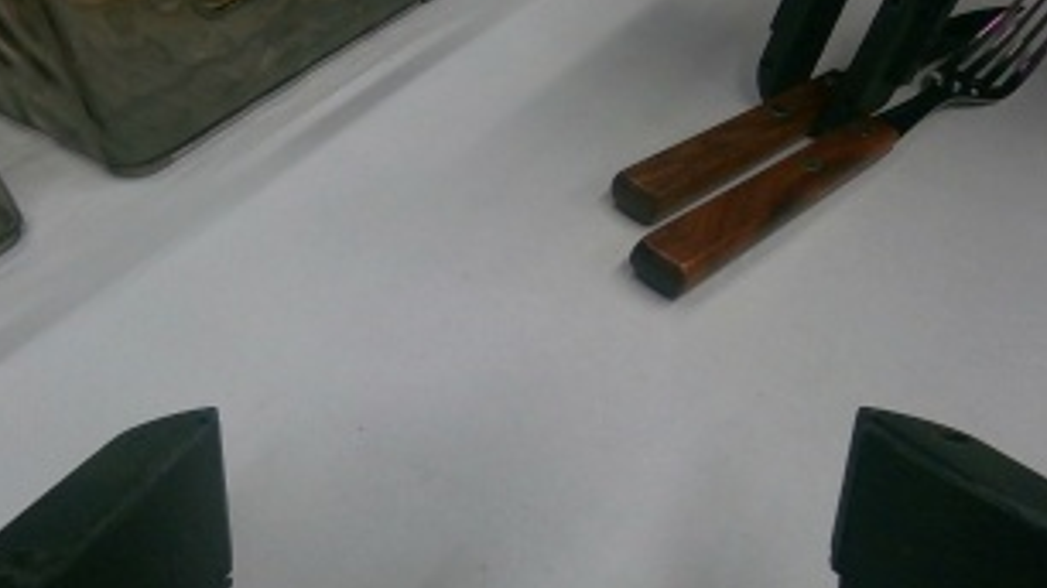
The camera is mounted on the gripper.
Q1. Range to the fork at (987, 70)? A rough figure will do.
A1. 23 cm.

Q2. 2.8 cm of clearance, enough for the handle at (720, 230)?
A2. Yes.

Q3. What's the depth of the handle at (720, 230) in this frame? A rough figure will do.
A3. 18 cm.

